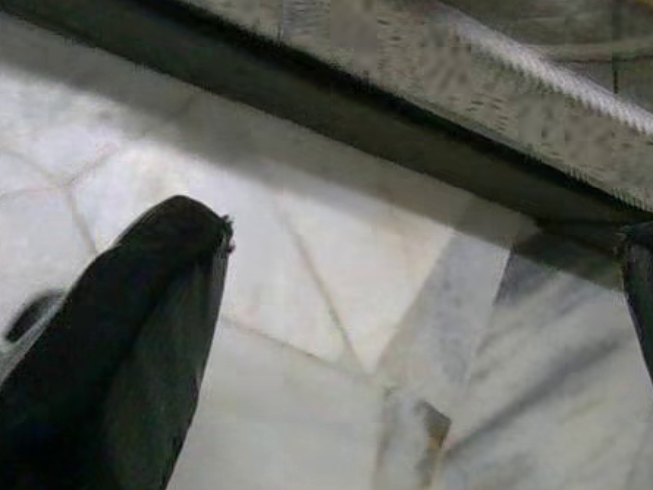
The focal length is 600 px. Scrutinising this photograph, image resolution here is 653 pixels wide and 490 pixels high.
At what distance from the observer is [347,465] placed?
0.691 metres

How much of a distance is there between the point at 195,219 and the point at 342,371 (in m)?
0.613

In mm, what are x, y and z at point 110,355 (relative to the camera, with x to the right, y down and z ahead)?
(-22, 11, 63)

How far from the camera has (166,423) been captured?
0.264 feet

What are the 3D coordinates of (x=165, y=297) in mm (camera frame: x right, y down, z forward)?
(-19, 6, 73)

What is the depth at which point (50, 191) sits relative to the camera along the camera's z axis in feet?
1.940

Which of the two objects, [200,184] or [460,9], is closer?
[460,9]

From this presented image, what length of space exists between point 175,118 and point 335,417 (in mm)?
367

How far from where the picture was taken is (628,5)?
25.1 centimetres

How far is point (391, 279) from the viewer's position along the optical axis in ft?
2.290

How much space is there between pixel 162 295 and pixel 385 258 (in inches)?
24.70

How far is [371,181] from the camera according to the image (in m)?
0.669

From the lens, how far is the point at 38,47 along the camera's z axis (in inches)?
22.65

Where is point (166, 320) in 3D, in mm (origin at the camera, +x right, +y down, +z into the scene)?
(-19, 9, 74)

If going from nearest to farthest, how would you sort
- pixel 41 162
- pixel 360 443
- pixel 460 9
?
1. pixel 460 9
2. pixel 41 162
3. pixel 360 443

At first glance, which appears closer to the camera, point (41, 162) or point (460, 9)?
point (460, 9)

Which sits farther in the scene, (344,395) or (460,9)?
(344,395)

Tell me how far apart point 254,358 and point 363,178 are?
22.8 centimetres

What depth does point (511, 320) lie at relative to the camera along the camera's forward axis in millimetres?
740

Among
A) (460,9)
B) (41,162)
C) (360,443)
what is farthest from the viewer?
(360,443)

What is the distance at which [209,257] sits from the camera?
0.088m

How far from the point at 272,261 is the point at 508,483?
418 mm

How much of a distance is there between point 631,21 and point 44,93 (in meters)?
0.521
